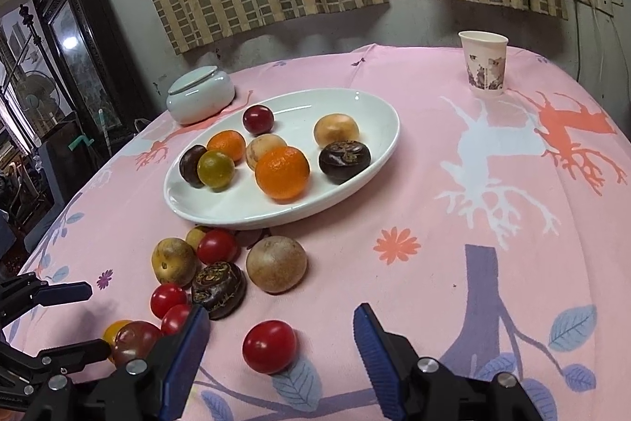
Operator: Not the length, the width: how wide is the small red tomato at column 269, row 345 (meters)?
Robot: About 0.030 metres across.
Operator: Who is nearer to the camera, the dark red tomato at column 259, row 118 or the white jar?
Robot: The dark red tomato is the nearer one.
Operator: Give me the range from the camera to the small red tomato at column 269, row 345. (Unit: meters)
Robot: Roughly 0.147 metres.
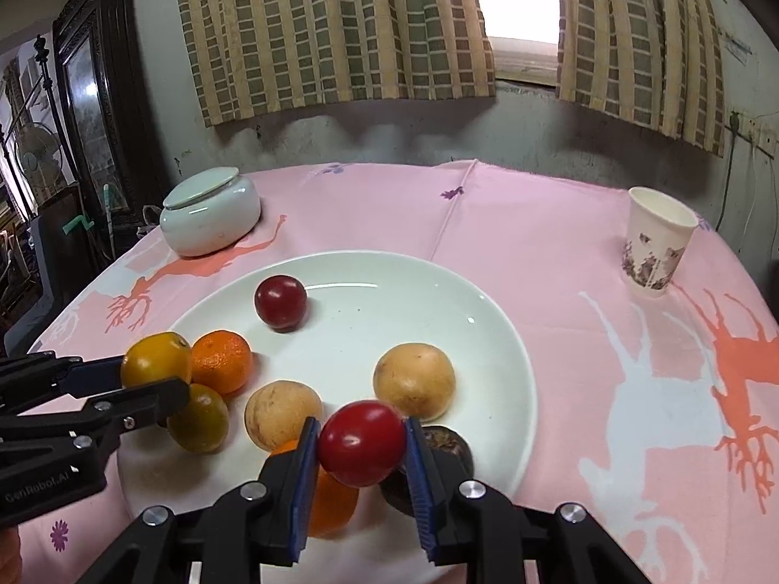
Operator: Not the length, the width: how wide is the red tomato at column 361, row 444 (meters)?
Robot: About 0.031 metres across.
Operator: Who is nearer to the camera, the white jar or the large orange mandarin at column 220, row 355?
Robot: The large orange mandarin is the nearer one.
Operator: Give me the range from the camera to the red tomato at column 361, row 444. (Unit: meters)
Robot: Roughly 0.105 metres.
